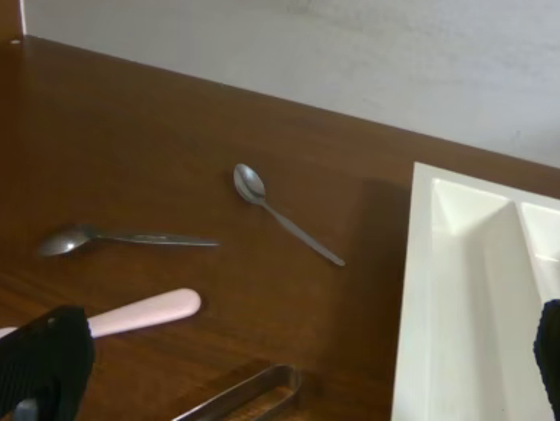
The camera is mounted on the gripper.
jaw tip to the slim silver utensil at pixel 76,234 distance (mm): 301
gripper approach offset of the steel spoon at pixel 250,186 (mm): 312
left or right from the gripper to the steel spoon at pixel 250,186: left
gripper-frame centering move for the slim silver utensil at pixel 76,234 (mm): left 175 and down 125
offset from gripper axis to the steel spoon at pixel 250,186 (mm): left 63 and down 142
